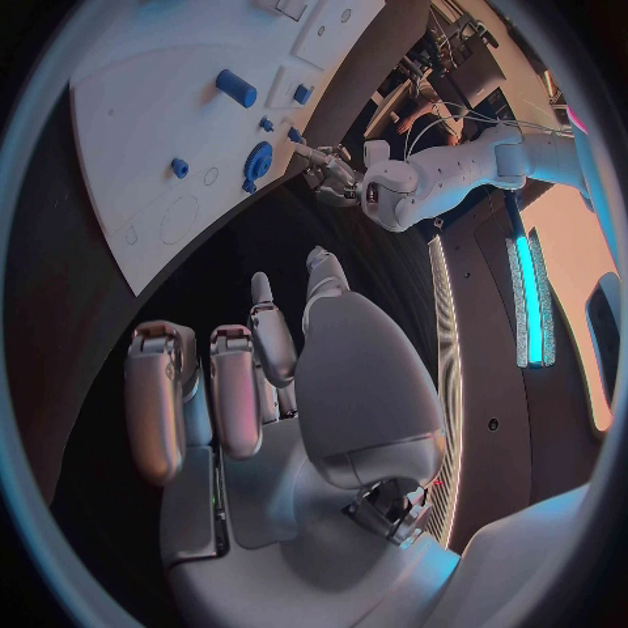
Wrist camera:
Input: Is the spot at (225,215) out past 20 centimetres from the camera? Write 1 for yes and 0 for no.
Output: 1
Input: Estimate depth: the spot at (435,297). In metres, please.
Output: Roughly 1.713 metres.
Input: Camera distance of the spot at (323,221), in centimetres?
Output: Roughly 89.3 centimetres.
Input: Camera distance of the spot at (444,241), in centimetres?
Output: Roughly 193.3 centimetres.
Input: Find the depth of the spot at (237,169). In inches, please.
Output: Roughly 9.1 inches.
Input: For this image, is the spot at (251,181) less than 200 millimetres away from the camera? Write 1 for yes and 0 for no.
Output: 0
